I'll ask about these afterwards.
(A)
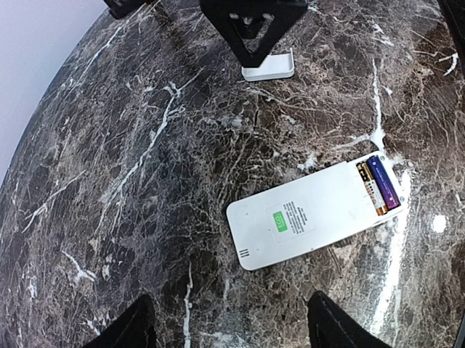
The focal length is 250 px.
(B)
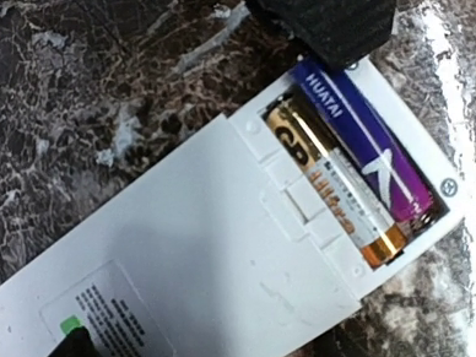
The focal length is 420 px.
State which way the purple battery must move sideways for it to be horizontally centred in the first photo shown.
left

